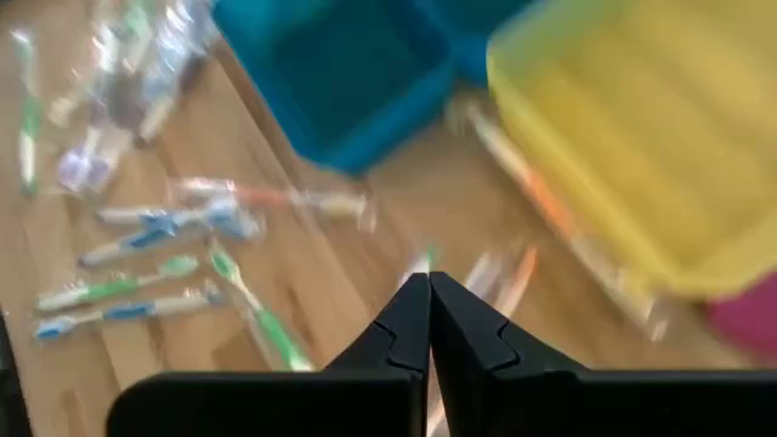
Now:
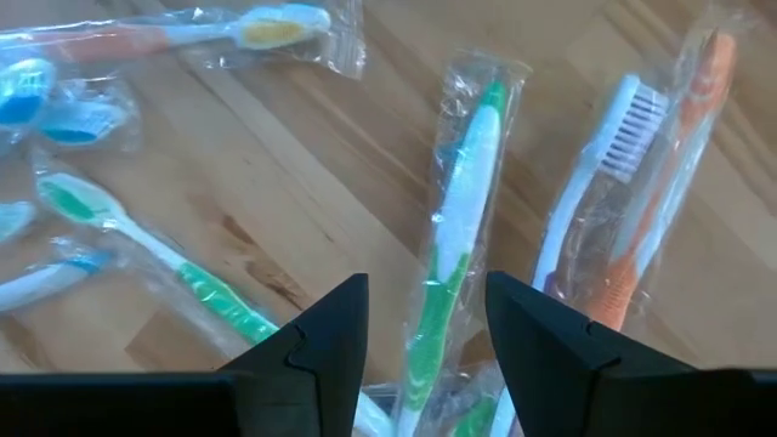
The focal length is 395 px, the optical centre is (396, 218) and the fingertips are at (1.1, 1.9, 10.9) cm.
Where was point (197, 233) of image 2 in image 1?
[272, 294]
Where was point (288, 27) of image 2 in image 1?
[344, 208]
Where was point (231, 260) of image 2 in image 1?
[285, 311]
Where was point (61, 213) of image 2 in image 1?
[215, 268]
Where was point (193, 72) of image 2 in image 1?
[297, 217]
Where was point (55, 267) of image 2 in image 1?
[197, 296]
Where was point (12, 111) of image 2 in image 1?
[214, 218]
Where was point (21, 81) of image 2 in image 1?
[222, 206]
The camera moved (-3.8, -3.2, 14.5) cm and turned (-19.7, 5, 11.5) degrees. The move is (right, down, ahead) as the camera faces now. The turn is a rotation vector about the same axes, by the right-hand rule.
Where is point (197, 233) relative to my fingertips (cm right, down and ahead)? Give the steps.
In image 1: (272, 294)
Lens distortion: small
With the camera's turn undone = (272, 294) rotated by (19.7, -5, -11.5) degrees = (240, 185)
Shift in y = 185 - 233 = -48 px
Pixels from centre = 185 - 218 = -33 px
Depth = (focal length * move down - pixels from centre * move ahead) / shift = (395 * (-3.2) - (-33) * 14.5) / (-48) = (-1264 - (-478.5)) / (-48) = -785.5 / (-48) = 16.4 cm
Right of the camera = (x - centre x) * depth / focal length = (197 - 396) * 16.4 / 395 = -8.3 cm
Down from the camera = (y - centre y) * depth / focal length = (233 - 218) * 16.4 / 395 = 0.6 cm
From the fingertips = (right, down, depth) - fingertips = (-8.3, 0.6, 16.4) - (1.1, 1.9, 10.9) = (-9.4, -1.3, 5.5) cm
Is that point where the fingertips would close? no
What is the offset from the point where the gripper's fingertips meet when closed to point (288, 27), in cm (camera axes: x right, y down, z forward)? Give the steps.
In image 1: (344, 208)
Lens distortion: small
With the camera's turn undone = (344, 208) rotated by (19.7, -5, -11.5) degrees = (288, 80)
Shift in y = 80 - 27 = 53 px
Pixels from centre = 80 - 218 = -138 px
Depth = (focal length * move down - pixels from centre * move ahead) / shift = (395 * (-3.2) - (-138) * 14.5) / 53 = (-1264 - (-2001)) / 53 = 737 / 53 = 13.9 cm
Right of the camera = (x - centre x) * depth / focal length = (288 - 396) * 13.9 / 395 = -3.8 cm
Down from the camera = (y - centre y) * depth / focal length = (27 - 218) * 13.9 / 395 = -6.7 cm
From the fingertips = (right, down, depth) - fingertips = (-3.8, -6.7, 13.9) - (1.1, 1.9, 10.9) = (-4.9, -8.6, 3.0) cm
Is that point where the fingertips would close? no
